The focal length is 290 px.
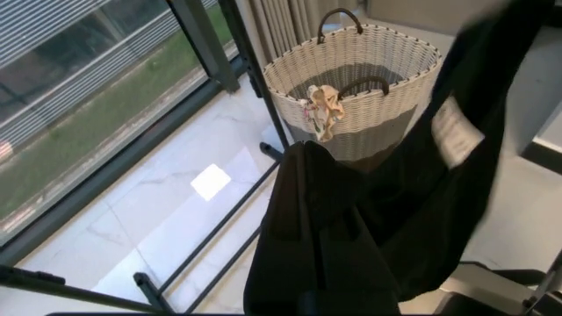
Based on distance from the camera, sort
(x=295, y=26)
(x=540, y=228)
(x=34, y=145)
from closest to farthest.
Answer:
(x=540, y=228) < (x=34, y=145) < (x=295, y=26)

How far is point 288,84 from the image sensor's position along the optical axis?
3.538ft

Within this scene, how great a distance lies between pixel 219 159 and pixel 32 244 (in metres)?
0.951

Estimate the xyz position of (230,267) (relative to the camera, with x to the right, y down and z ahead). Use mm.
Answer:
(-179, 405, 1097)

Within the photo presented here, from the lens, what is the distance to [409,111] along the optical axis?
3.088ft

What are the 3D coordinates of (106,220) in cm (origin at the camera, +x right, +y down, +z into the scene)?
(-81.3, 28.3, 136.5)

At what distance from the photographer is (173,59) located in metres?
1.491

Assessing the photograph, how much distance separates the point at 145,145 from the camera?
59.85 inches

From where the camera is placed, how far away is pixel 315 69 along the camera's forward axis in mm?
1100

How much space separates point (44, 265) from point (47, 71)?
850mm

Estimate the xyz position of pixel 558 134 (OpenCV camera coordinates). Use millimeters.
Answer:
(995, -96, 1002)

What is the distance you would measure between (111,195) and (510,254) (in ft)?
5.543

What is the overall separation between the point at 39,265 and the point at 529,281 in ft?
5.911

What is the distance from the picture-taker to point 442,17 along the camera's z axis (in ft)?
5.067

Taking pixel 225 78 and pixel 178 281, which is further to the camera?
pixel 225 78

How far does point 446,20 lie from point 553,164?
922 millimetres

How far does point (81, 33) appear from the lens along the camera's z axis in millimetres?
1168

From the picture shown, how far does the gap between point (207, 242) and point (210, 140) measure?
0.558 meters

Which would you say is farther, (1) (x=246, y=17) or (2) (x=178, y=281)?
(1) (x=246, y=17)

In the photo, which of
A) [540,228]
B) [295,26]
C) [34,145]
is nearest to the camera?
[540,228]

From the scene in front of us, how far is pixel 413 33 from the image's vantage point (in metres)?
1.644

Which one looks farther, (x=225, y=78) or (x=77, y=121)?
(x=225, y=78)

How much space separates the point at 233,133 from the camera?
4.877 ft
